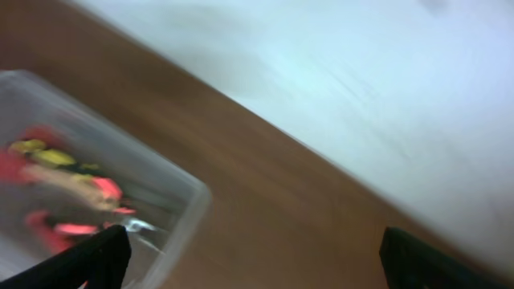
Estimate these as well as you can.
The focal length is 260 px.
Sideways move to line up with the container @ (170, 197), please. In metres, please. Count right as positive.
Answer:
-0.139
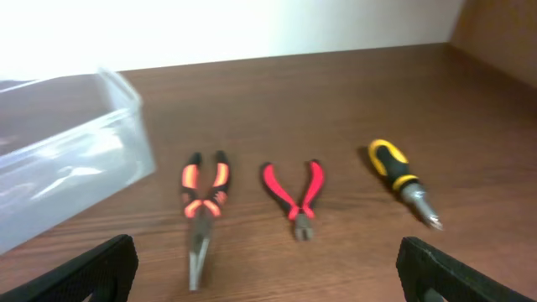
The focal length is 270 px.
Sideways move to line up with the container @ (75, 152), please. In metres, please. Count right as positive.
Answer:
-0.175
